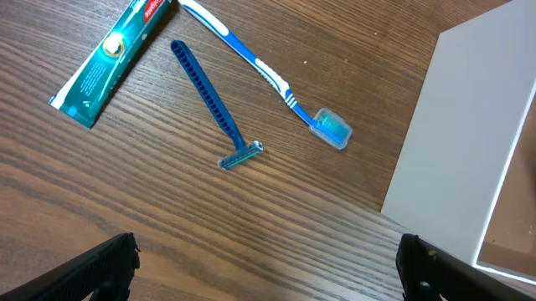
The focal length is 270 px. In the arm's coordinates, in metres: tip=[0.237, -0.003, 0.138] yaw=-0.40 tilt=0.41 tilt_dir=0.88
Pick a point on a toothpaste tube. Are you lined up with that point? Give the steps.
Toothpaste tube: at (80, 97)
Where the gripper would land: (247, 177)
Gap right in the picture ≈ -0.133 m
Gap up in the picture ≈ 0.068 m
Picture right, in the arm's axes = (cos(yaw), sin(yaw)) = (cos(-0.40), sin(-0.40)) = (0.921, -0.389)
Picture up, in the arm's axes = (-sin(yaw), cos(yaw)) = (0.389, 0.921)
Move = gap right × picture right + gap up × picture up = -0.133 × (0.921, -0.389) + 0.068 × (0.389, 0.921) = (-0.096, 0.114) m
Goal = tip + move = (0.237, -0.003) + (-0.096, 0.114) = (0.141, 0.111) m
Length of the move = √((-0.096)² + 0.114²) = 0.149 m
Lined up (within 0.02 m)? 0.149 ≥ 0.02, so no
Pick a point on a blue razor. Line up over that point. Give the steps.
Blue razor: at (246, 150)
Where the gripper would land: (247, 177)
Gap right in the picture ≈ -0.002 m
Gap up in the picture ≈ 0.025 m
Picture right, in the arm's axes = (cos(yaw), sin(yaw)) = (cos(-0.40), sin(-0.40)) = (0.921, -0.389)
Picture up, in the arm's axes = (-sin(yaw), cos(yaw)) = (0.389, 0.921)
Move = gap right × picture right + gap up × picture up = -0.002 × (0.921, -0.389) + 0.025 × (0.389, 0.921) = (0.008, 0.024) m
Goal = tip + move = (0.237, -0.003) + (0.008, 0.024) = (0.245, 0.021) m
Length of the move = √(0.008² + 0.024²) = 0.025 m
Already lined up (within 0.02 m)? 0.025 ≥ 0.02, so no
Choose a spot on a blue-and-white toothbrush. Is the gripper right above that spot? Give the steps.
Blue-and-white toothbrush: at (328, 125)
Where the gripper would land: (247, 177)
Gap right in the picture ≈ 0.069 m
Gap up in the picture ≈ 0.047 m
Picture right, in the arm's axes = (cos(yaw), sin(yaw)) = (cos(-0.40), sin(-0.40)) = (0.921, -0.389)
Picture up, in the arm's axes = (-sin(yaw), cos(yaw)) = (0.389, 0.921)
Move = gap right × picture right + gap up × picture up = 0.069 × (0.921, -0.389) + 0.047 × (0.389, 0.921) = (0.082, 0.016) m
Goal = tip + move = (0.237, -0.003) + (0.082, 0.016) = (0.319, 0.013) m
Length of the move = √(0.082² + 0.016²) = 0.084 m
Lined up (within 0.02 m)? 0.084 ≥ 0.02, so no
